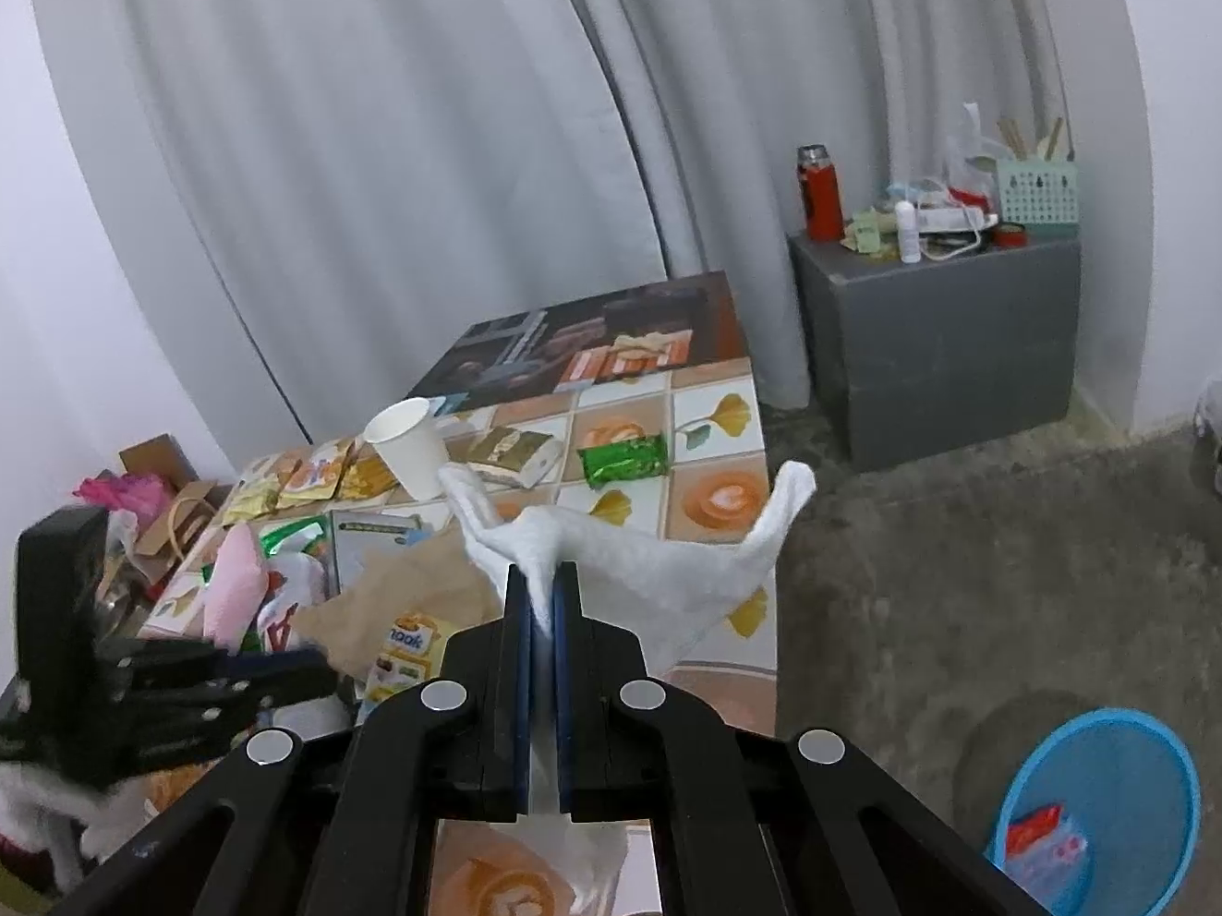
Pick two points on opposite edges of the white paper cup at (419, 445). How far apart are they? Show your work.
Real size ≈ 6.0 cm
Edge pixels: (390, 469), (438, 431)
Size in the image = √((438 - 390)² + (469 - 431)²) = 61 px
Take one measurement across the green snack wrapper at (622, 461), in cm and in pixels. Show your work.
Real size ≈ 7.1 cm
Edge pixels: (583, 469), (666, 453)
Size in the image = √((666 - 583)² + (469 - 453)²) = 85 px
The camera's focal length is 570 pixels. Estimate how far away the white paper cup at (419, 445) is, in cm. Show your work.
Depth = focal length · real size / size in the image = 570 · 6.0 / 61 = 56.1 cm
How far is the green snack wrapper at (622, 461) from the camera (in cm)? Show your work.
Depth = focal length · real size / size in the image = 570 · 7.1 / 85 = 47.6 cm
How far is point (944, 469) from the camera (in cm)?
91.9
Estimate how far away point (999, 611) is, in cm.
64.3
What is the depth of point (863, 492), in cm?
96.6
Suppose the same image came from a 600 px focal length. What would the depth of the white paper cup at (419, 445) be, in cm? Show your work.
Depth = focal length · real size / size in the image = 600 · 6.0 / 61 = 59.0 cm
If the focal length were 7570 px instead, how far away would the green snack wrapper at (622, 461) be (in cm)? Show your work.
Depth = focal length · real size / size in the image = 7570 · 7.1 / 85 = 632.3 cm
